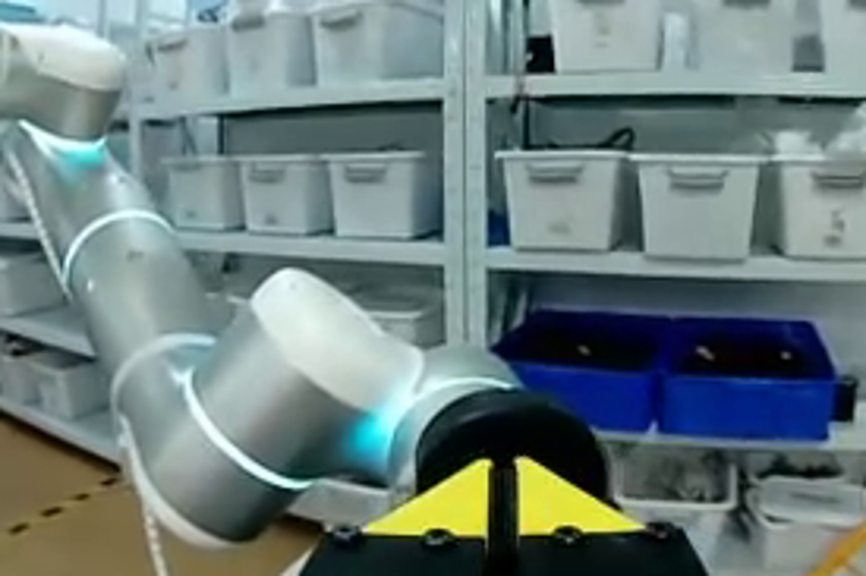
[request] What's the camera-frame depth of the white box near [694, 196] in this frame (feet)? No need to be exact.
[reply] 5 feet or so.
